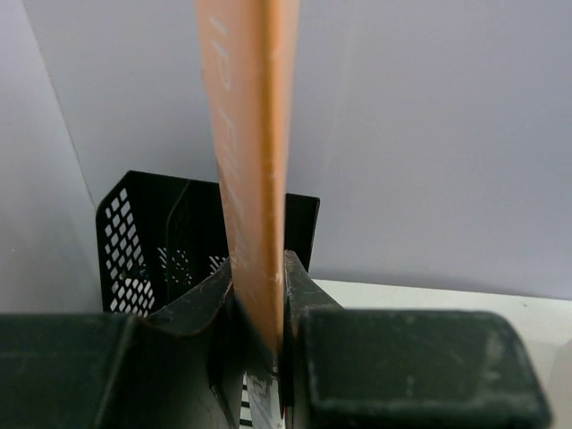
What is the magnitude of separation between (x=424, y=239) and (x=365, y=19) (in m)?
0.388

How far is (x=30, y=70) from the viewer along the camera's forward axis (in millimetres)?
427

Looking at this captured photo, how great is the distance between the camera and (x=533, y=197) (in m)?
0.561

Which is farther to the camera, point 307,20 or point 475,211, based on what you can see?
point 475,211

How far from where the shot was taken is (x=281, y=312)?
3.37 inches

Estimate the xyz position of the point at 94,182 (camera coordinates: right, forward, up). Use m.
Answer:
(-0.307, 0.578, 0.058)

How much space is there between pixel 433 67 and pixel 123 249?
468 millimetres

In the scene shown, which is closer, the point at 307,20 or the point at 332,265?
the point at 307,20

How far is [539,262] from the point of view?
2.127ft

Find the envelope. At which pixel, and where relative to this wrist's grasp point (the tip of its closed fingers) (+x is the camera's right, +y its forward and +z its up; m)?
[250, 161], offset (0.000, -0.090, 0.026)

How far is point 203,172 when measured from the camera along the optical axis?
0.556 meters

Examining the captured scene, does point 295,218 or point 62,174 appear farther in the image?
point 62,174

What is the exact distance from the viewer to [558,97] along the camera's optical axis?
0.460 meters

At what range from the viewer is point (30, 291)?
458 mm

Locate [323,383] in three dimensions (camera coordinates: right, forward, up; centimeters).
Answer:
(0.4, 3.1, -1.5)

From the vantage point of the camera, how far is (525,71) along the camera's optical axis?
0.438m

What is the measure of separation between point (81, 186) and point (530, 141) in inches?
27.02

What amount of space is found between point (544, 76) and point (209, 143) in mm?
454

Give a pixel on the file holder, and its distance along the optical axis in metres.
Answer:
(143, 250), 0.517 metres
